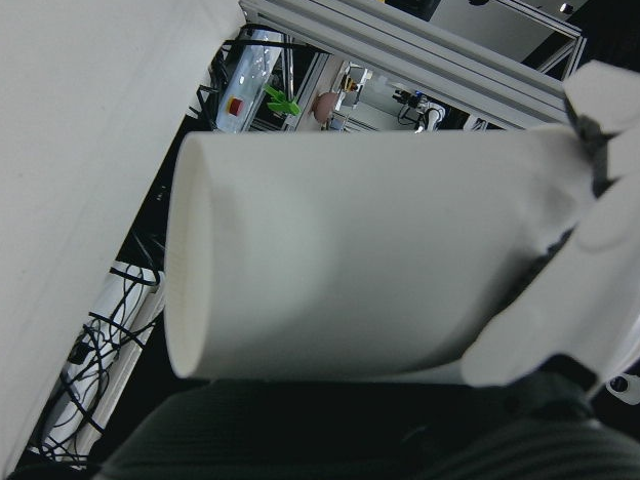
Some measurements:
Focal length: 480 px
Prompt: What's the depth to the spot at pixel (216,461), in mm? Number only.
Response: 90

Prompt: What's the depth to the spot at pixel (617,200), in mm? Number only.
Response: 94

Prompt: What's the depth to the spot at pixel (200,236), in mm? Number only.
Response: 108

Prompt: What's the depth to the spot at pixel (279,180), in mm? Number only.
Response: 110

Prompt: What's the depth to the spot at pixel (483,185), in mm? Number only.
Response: 111

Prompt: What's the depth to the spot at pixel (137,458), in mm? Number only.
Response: 92

